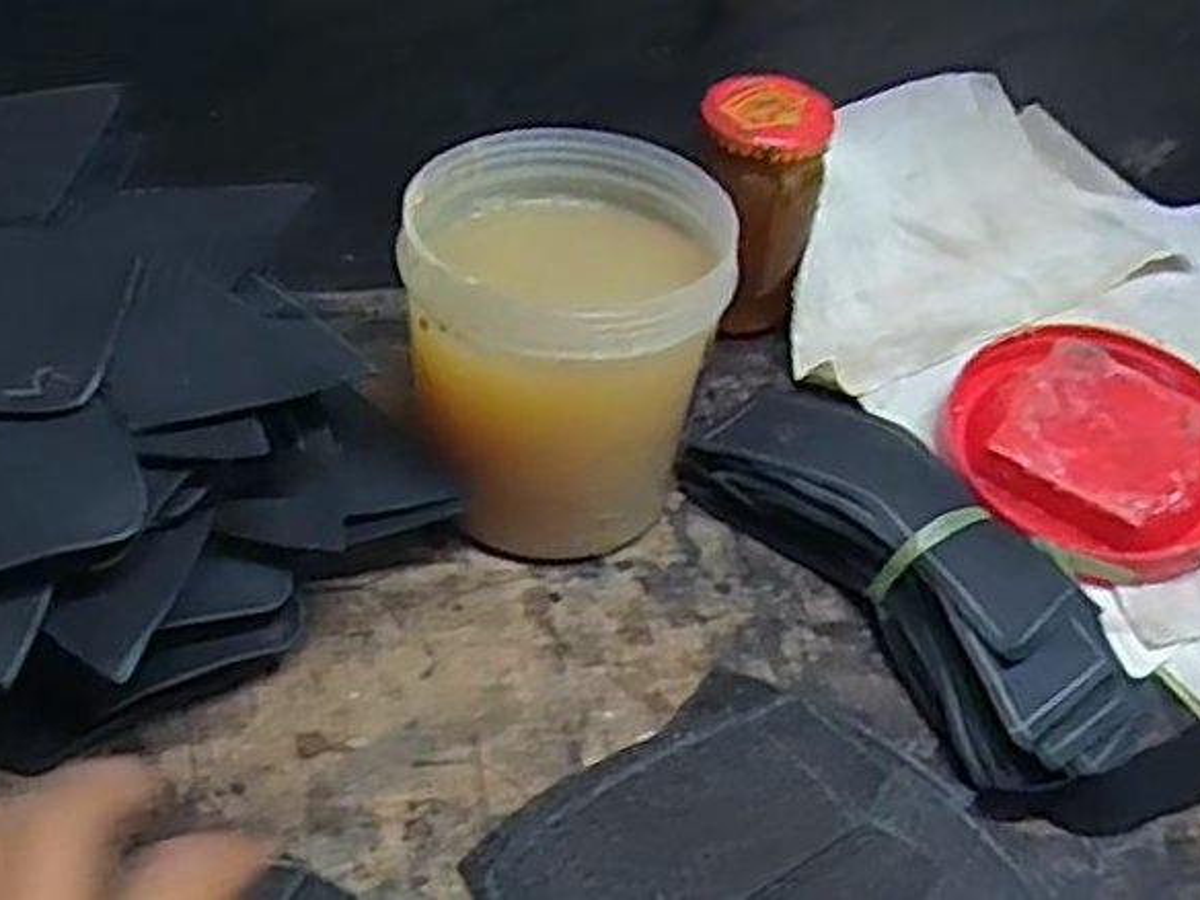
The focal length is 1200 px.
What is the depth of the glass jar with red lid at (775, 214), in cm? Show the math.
Edge pixels: (745, 73), (770, 330)
Real size ~ 12.1 cm
Size in the image = sqrt((770 - 745)**2 + (330 - 73)**2) = 258 px
Distance from the camera = focal length * real size / size in the image = 1200 * 12.1 / 258 = 56.3 cm
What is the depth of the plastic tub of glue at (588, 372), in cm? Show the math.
Edge pixels: (561, 128), (561, 562)
Real size ~ 17.1 cm
Size in the image = 562 - 128 = 434 px
Distance from the camera = focal length * real size / size in the image = 1200 * 17.1 / 434 = 47.3 cm
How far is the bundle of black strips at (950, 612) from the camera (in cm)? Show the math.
Edge pixels: (748, 399), (1114, 769)
Real size ~ 19.8 cm
Size in the image = sqrt((1114 - 748)**2 + (769 - 399)**2) = 520 px
Distance from the camera = focal length * real size / size in the image = 1200 * 19.8 / 520 = 45.7 cm
